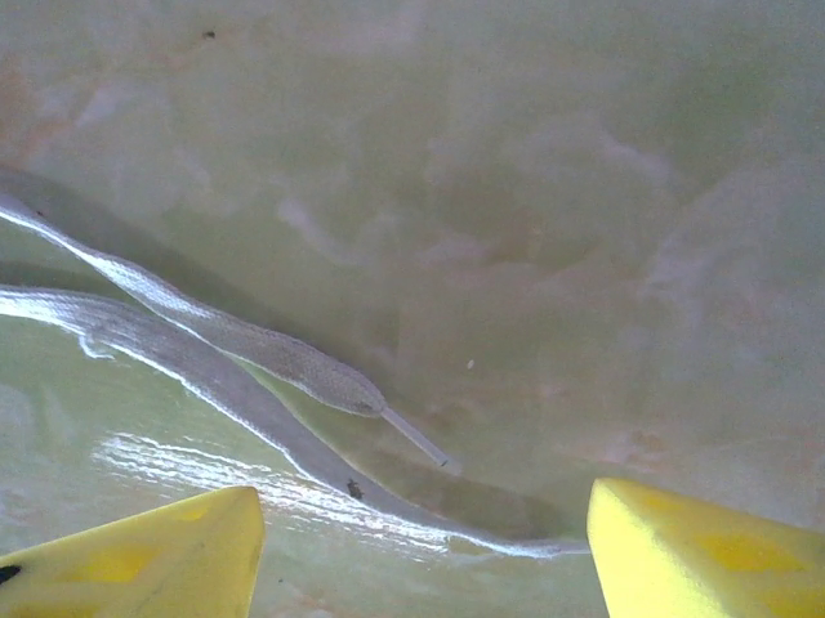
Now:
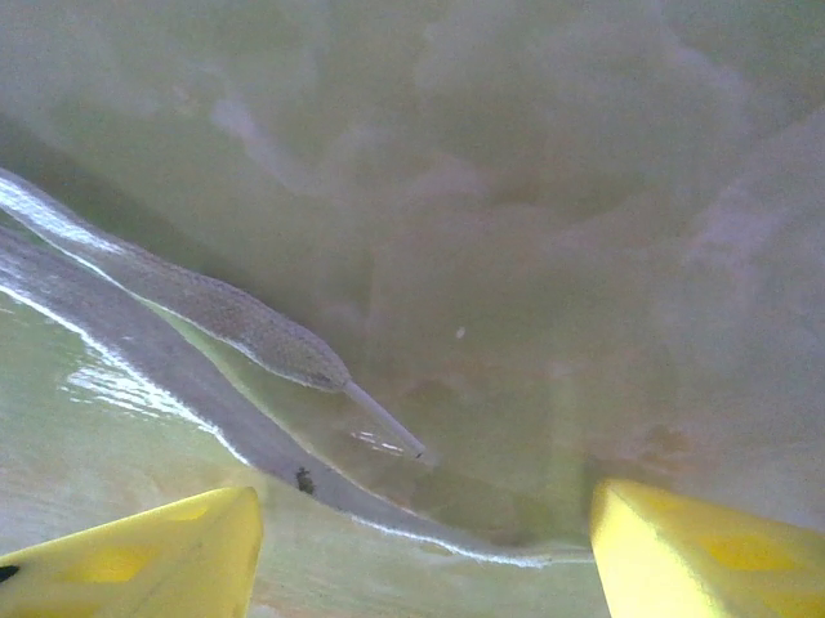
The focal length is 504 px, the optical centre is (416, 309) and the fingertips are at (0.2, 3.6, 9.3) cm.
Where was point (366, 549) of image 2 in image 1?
[405, 553]
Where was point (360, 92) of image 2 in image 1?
[383, 189]
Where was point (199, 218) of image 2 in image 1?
[269, 288]
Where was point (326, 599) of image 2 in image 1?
[373, 601]
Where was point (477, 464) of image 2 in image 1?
[492, 471]
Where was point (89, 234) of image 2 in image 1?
[188, 305]
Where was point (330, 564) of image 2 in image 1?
[376, 568]
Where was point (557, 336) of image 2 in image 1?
[547, 363]
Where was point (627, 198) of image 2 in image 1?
[588, 253]
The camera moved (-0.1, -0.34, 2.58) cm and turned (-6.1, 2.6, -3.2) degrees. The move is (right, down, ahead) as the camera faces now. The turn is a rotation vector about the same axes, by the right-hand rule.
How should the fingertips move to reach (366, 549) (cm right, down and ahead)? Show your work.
Match in image 1: (405, 553)
Lens distortion: small
Without the rotation = (405, 553) rotated by (6.1, -2.6, 3.2) degrees = (371, 489)
Shift in y = 489 − 549 = -60 px
Pixels from centre = 489 − 309 = 180 px
Depth = (focal length × move down − pixels from centre × move ahead) / shift = (504 × (-0.34) − 180 × 2.58) / (-60) = (-171.36 − 464.4) / (-60) = -635.76 / (-60) = 10.6 cm
Right of the camera = (x − centre x) × depth / focal length = (366 − 416) × 10.6 / 504 = -1.1 cm
Down from the camera = (y − centre y) × depth / focal length = (549 − 309) × 10.6 / 504 = 5.0 cm
Offset = (right, down, depth) − fingertips = (-1.1, 5.0, 10.6) − (0.2, 3.6, 9.3) = (-1.3, 1.4, 1.3) cm
Between the fingers? no
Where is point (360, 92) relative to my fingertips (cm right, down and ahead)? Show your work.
Match in image 1: (383, 189)
Lens distortion: small
Without the rotation = (383, 189) rotated by (6.1, -2.6, 3.2) degrees = (367, 128)
Shift in y = 128 − 92 = 36 px
Pixels from centre = 128 − 309 = -181 px
Depth = (focal length × move down − pixels from centre × move ahead) / shift = (504 × (-0.34) − (-181) × 2.58) / 36 = (-171.36 − (-466.98)) / 36 = 295.62 / 36 = 8.2 cm
Right of the camera = (x − centre x) × depth / focal length = (360 − 416) × 8.2 / 504 = -0.9 cm
Down from the camera = (y − centre y) × depth / focal length = (92 − 309) × 8.2 / 504 = -3.5 cm
Offset = (right, down, depth) − fingertips = (-0.9, -3.5, 8.2) − (0.2, 3.6, 9.3) = (-1.1, -7.1, -1.1) cm
Between the fingers? no
